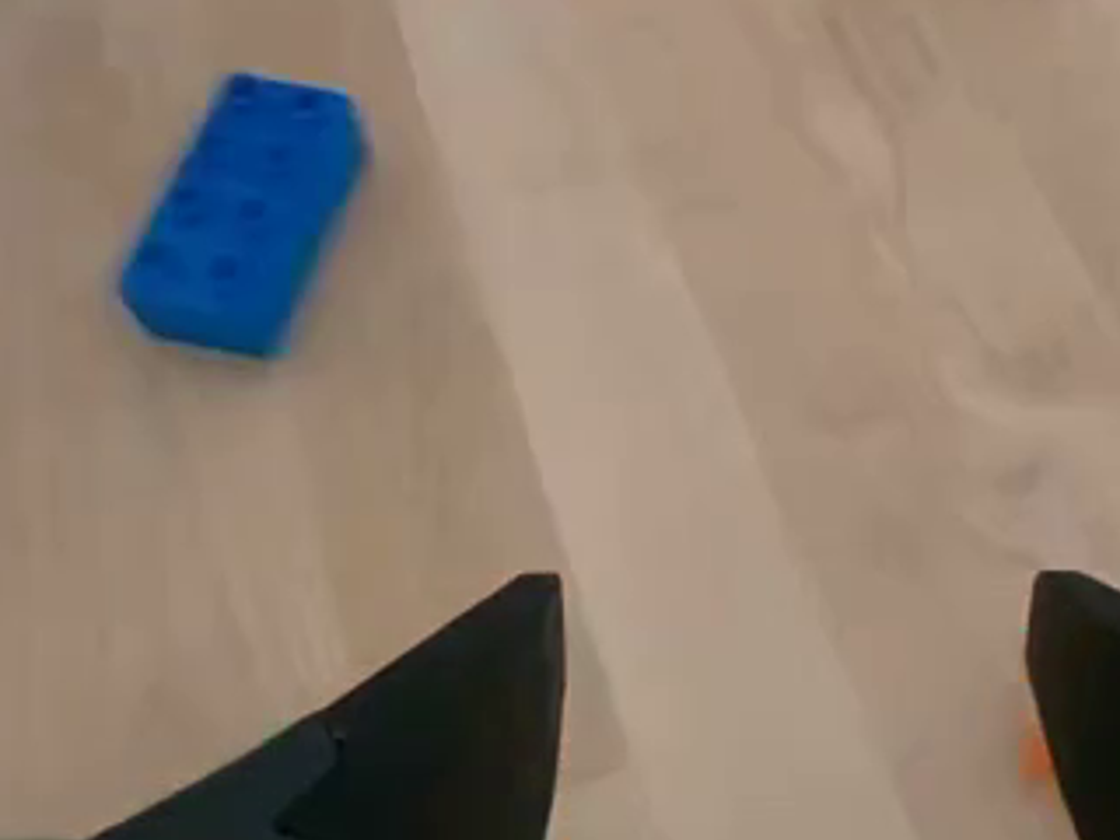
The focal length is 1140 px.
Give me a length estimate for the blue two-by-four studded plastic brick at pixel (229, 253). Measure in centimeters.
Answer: 6.3
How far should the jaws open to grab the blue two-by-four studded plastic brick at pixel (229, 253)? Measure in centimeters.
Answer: 3.4
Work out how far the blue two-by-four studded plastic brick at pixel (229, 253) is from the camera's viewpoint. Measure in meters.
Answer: 0.238
